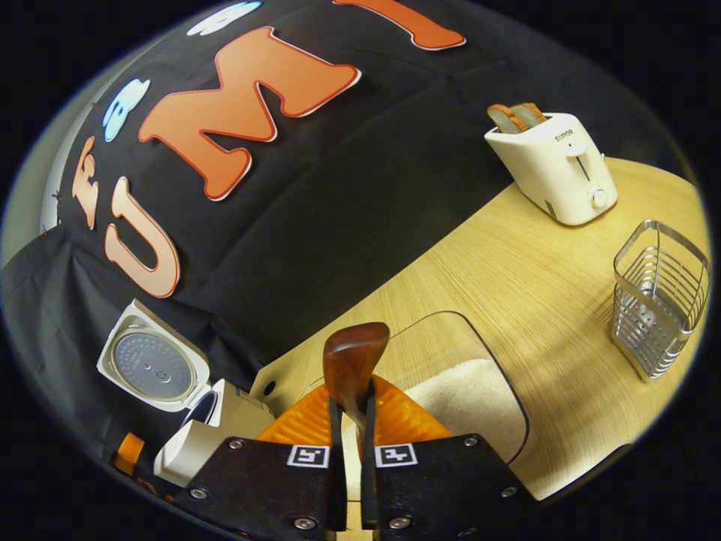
Operator: Say how far pixel (155, 337) is from pixel (444, 320). Use cm. A rough figure will do. Leave out the unit.
Robot: 55
Operator: How far does the camera sit from pixel (312, 380), in cm? A rough figure will do. Leave out the unit.
Robot: 46
Operator: What distance is pixel (155, 337) from the camera at, in cm? A rough figure will do. Leave out the unit.
Robot: 35
